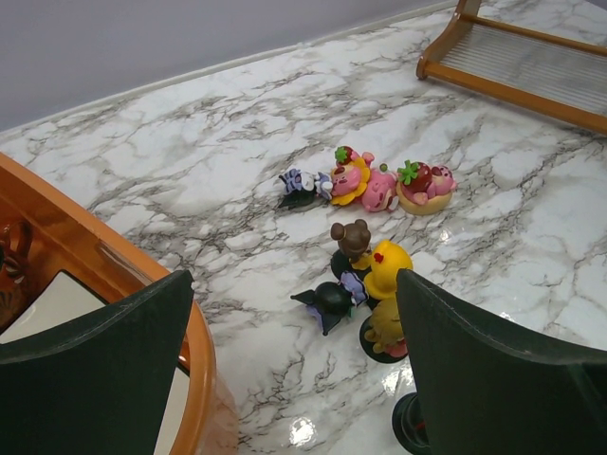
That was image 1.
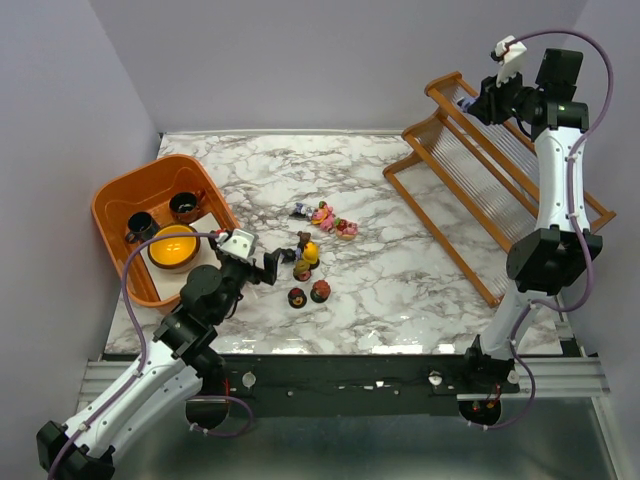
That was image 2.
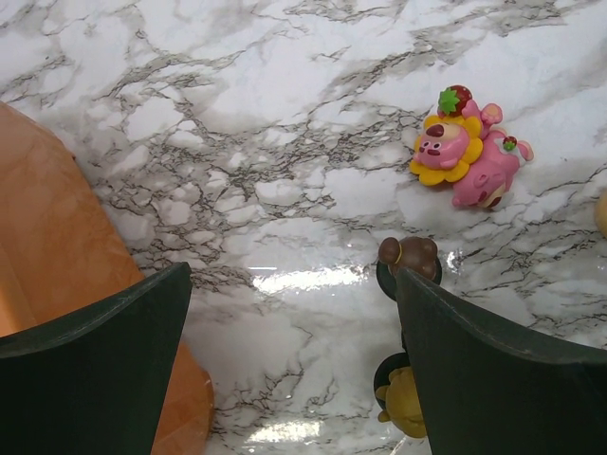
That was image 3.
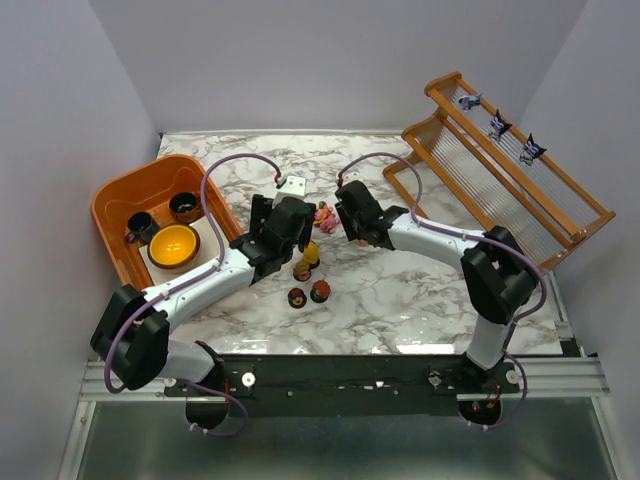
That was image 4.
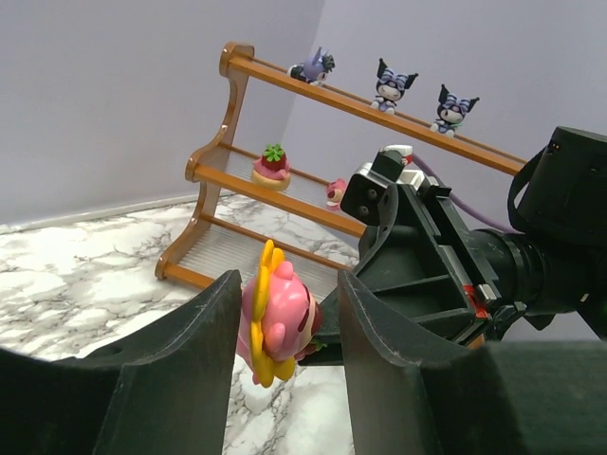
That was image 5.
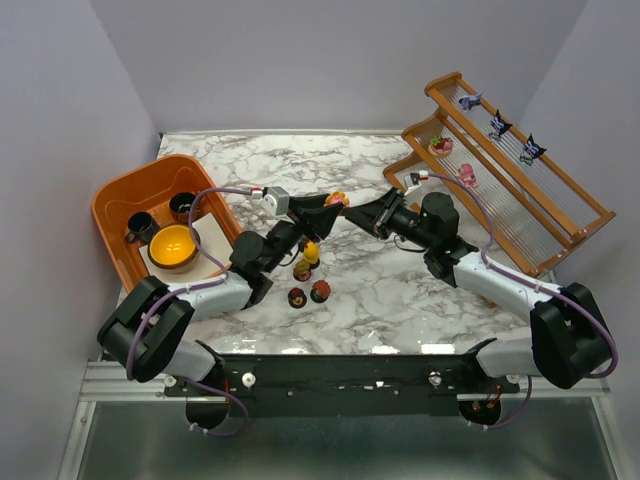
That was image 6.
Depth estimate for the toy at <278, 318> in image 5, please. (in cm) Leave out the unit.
13.6
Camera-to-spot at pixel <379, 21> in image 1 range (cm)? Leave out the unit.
66.8
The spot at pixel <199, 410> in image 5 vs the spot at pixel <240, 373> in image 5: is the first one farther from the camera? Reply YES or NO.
NO.
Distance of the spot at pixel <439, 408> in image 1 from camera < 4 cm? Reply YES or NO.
NO.
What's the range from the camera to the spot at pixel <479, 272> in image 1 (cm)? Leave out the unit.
36.6
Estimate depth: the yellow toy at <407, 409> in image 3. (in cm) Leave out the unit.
21.0
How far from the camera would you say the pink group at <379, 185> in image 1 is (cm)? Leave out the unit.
39.1
